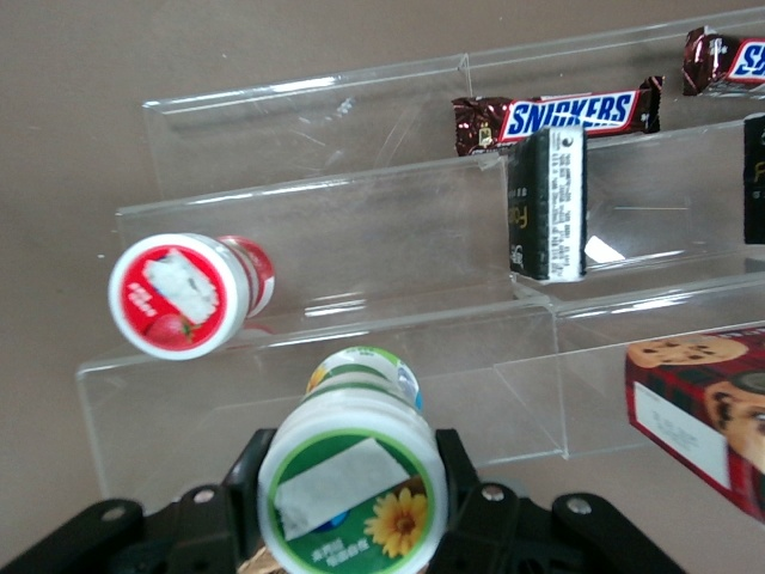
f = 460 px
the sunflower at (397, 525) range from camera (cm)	12.5
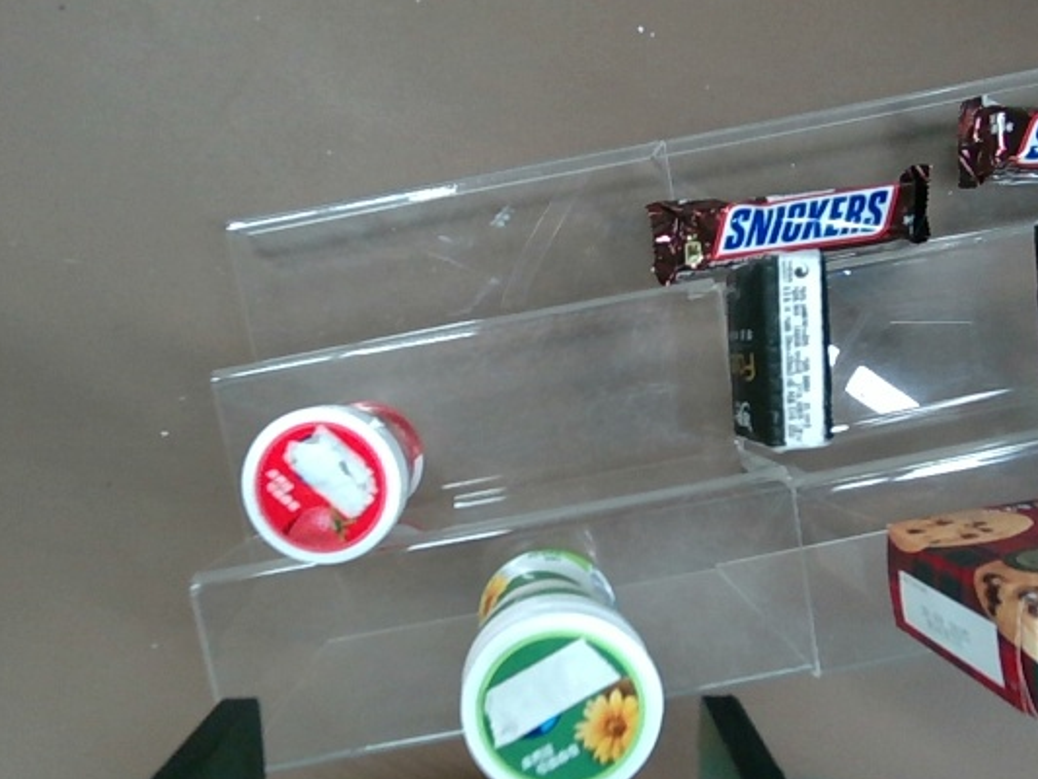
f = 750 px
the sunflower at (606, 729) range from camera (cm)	20.1
